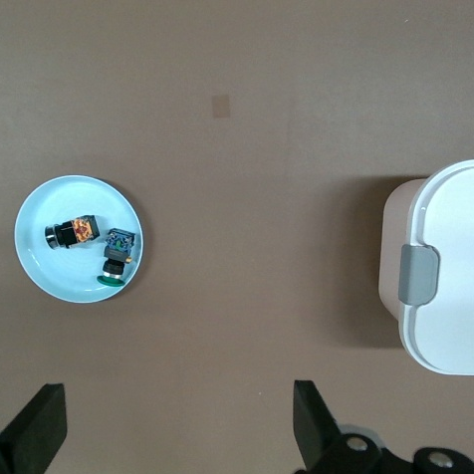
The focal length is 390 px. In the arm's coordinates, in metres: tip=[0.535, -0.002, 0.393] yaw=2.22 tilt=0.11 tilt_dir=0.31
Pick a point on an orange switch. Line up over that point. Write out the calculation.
Orange switch: pixel (75, 232)
Going straight down, the gripper lands at: (209, 232)
Error right in the image ≈ -0.185 m
Error up in the image ≈ 0.007 m
Image right, in the arm's axes = (cos(yaw), sin(yaw)) = (cos(2.22), sin(2.22)) = (-0.605, 0.797)
Image up, in the arm's axes = (-sin(yaw), cos(yaw)) = (-0.797, -0.605)
Move = error right × image right + error up × image up = -0.185 × (-0.605, 0.797) + 0.007 × (-0.797, -0.605) = (0.106, -0.152) m
Target = tip + move = (0.535, -0.002) + (0.106, -0.152) = (0.641, -0.154) m
Distance to move = √(0.106² + (-0.152)²) = 0.185 m
Lined up before moving (within 0.02 m)? 0.185 ≥ 0.02, so no
